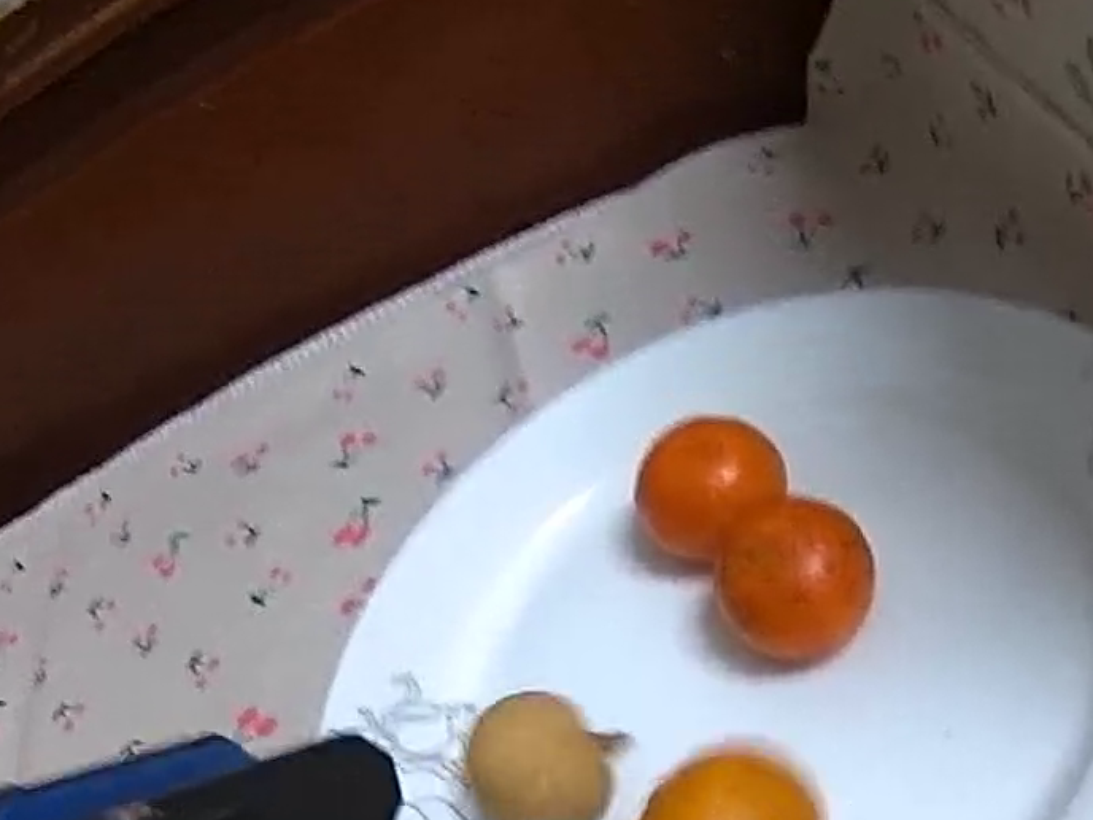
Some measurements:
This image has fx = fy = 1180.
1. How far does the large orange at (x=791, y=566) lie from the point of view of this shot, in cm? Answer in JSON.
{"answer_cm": 22.6}
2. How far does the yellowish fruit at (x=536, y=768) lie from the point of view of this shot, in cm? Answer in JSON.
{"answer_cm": 22.3}
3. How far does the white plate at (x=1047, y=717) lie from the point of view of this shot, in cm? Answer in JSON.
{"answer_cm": 20.9}
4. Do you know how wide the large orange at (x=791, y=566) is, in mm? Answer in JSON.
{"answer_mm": 31}
